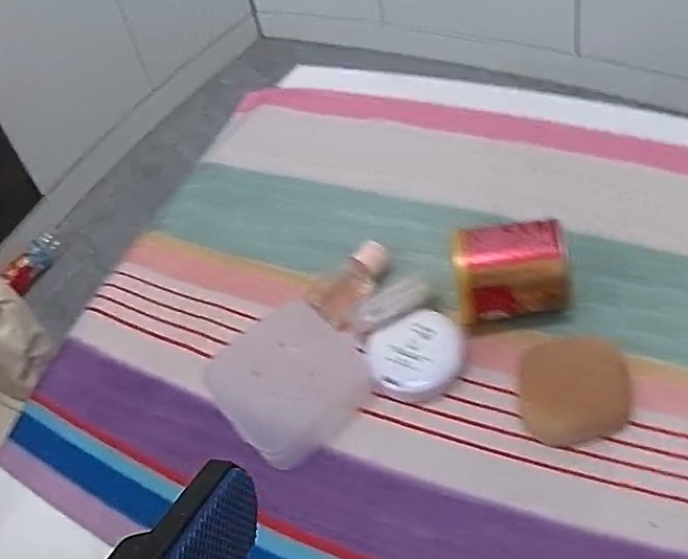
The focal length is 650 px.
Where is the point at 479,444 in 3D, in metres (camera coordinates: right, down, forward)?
(0.070, 0.088, 0.332)

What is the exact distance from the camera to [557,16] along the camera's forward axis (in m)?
1.141

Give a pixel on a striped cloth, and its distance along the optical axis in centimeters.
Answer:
(622, 275), 37.7 centimeters

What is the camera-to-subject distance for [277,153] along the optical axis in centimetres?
54.3

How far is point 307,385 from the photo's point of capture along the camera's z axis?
355mm

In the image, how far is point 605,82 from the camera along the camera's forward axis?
3.902 feet

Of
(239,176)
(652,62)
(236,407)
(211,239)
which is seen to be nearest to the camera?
(236,407)

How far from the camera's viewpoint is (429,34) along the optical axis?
4.491ft

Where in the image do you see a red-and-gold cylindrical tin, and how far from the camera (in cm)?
(511, 272), 34.2 cm

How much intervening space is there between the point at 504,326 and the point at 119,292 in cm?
29.0

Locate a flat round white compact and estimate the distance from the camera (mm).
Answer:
(415, 355), 361 mm

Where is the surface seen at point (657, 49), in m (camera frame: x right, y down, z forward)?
(0.570, -0.444, 1.058)

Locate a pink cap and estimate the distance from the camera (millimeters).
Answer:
(371, 255), 410 millimeters

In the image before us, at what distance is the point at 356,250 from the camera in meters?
0.446

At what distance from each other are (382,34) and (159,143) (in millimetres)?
583

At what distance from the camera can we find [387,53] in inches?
58.19

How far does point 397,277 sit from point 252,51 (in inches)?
55.03

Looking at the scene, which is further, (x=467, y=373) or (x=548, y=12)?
(x=548, y=12)

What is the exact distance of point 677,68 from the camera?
1.060 meters

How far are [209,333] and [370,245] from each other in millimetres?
124

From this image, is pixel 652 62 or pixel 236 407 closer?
pixel 236 407
